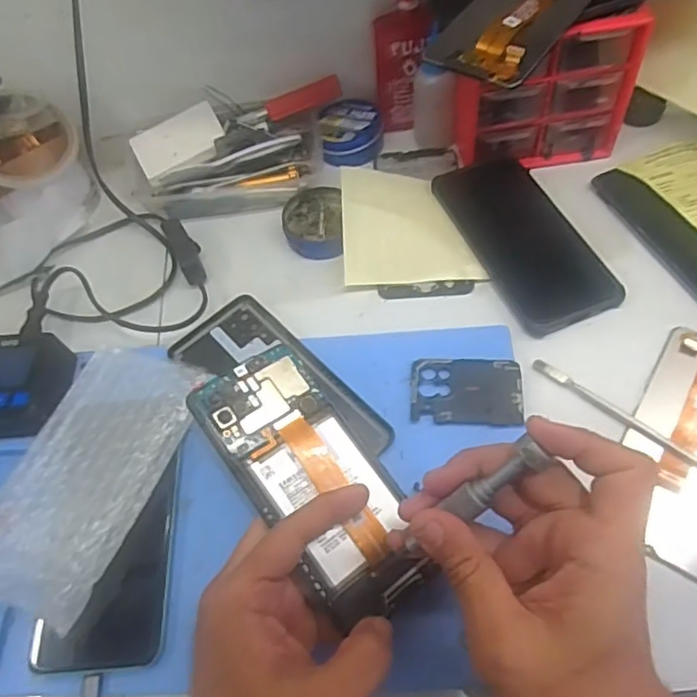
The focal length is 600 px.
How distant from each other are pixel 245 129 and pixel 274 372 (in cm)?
26.2

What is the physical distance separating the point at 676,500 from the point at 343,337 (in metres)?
0.233

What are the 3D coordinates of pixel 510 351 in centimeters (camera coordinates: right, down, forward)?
(11.0, 0.2, 41.0)

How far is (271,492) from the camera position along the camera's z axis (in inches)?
12.77

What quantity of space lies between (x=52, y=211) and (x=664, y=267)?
48.5 centimetres

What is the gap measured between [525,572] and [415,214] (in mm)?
281

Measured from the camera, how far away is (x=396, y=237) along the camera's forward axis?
46.3cm

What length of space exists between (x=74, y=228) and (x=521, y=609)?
46.5 centimetres

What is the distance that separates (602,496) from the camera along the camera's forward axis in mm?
255

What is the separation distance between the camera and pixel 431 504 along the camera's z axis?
0.296 meters

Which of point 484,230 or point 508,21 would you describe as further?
point 484,230

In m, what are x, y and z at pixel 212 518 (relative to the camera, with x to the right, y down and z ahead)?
(-0.086, 0.108, 0.382)

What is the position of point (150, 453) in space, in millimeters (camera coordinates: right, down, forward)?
(-122, 65, 373)

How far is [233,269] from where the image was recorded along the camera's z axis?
0.489 m

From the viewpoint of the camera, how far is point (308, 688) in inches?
9.83

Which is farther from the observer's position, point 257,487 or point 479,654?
point 257,487

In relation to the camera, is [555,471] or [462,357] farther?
[462,357]

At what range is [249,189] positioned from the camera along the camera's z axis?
51.3 centimetres

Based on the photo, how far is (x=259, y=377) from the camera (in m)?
0.357

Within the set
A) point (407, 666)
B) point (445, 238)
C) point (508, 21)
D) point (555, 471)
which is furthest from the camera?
point (445, 238)

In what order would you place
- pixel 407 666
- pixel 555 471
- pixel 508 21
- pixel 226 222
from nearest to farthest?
pixel 555 471
pixel 407 666
pixel 508 21
pixel 226 222

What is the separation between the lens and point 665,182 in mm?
470
